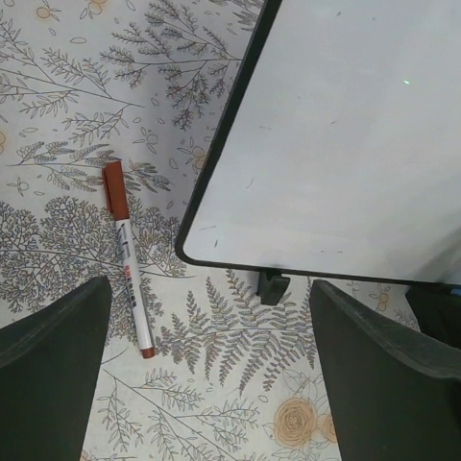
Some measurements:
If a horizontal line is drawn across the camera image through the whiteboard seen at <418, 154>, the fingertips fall below it.
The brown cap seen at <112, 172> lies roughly 0.171 meters from the fingertips.
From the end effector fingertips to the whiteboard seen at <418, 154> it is 0.158 meters.
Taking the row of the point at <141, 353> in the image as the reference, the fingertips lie above it.
